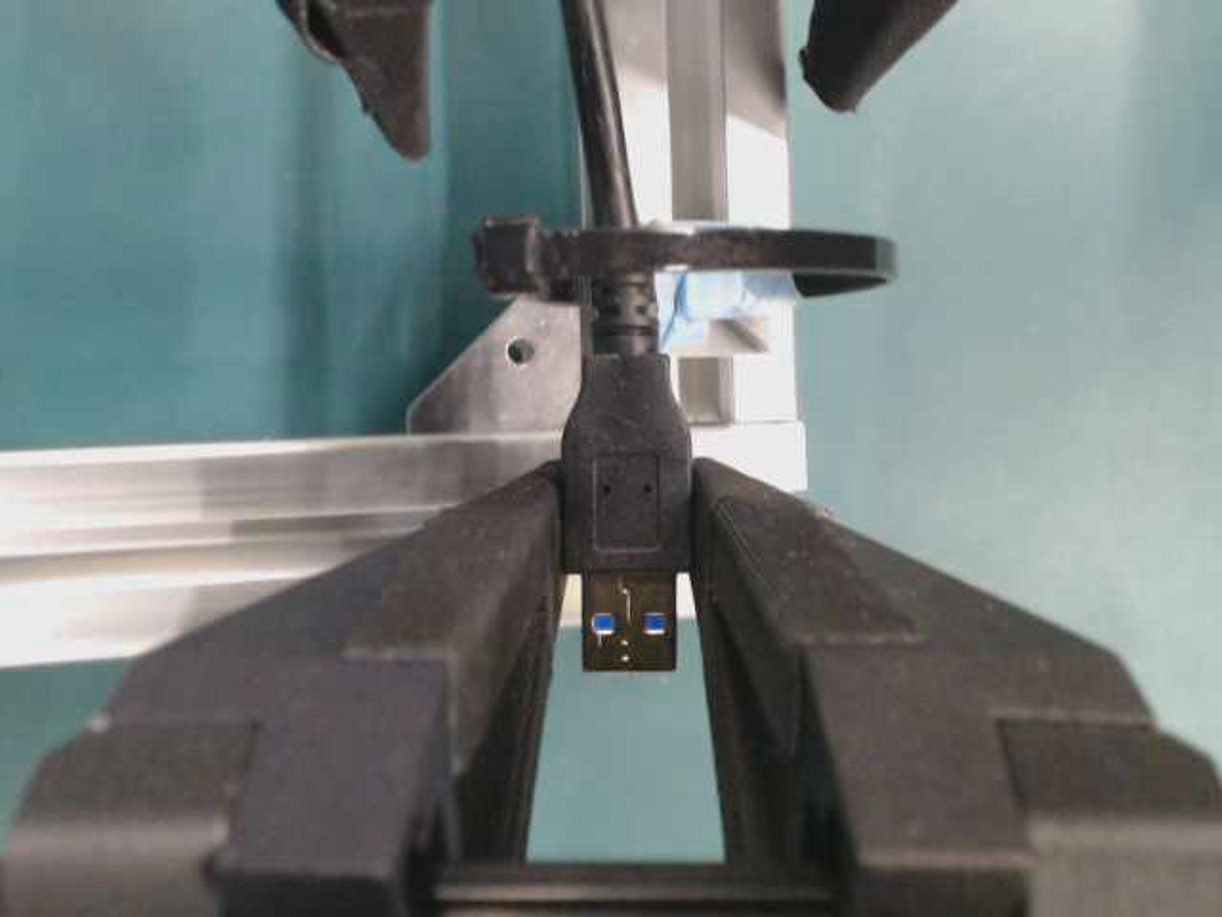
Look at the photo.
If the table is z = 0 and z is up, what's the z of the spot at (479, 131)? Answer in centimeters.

0.0 cm

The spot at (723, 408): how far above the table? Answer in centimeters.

2.8 cm

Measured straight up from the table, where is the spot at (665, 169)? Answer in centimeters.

3.0 cm

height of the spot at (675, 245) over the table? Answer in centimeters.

8.7 cm

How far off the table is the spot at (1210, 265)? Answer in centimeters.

0.0 cm

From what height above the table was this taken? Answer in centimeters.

20.8 cm

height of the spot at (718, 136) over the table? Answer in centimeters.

3.0 cm

